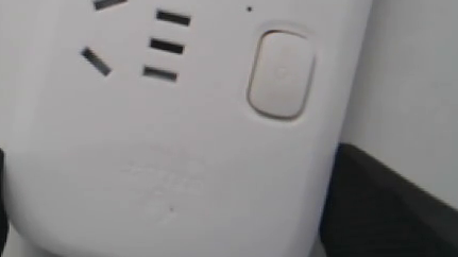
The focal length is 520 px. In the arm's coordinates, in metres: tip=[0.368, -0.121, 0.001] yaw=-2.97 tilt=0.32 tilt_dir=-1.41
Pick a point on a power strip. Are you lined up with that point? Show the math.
Power strip: pixel (185, 132)
Going straight down, the gripper lands at: (167, 205)
Offset right in the image ≈ 0.003 m
Offset up in the image ≈ 0.019 m
Image right, in the arm's axes = (cos(yaw), sin(yaw)) = (cos(-2.97), sin(-2.97)) = (-0.985, -0.171)
Image up, in the arm's axes = (-sin(yaw), cos(yaw)) = (0.171, -0.985)
Move = offset right * image right + offset up * image up = 0.003 * (-0.985, -0.171) + 0.019 * (0.171, -0.985) = (0.000, -0.019) m
Target = tip + move = (0.368, -0.121) + (0.000, -0.019) = (0.368, -0.140) m
Length of the move = sqrt(0.000^2 + (-0.019)^2) = 0.019 m
Lined up (within 0.02 m)? 0.019 < 0.02, so yes
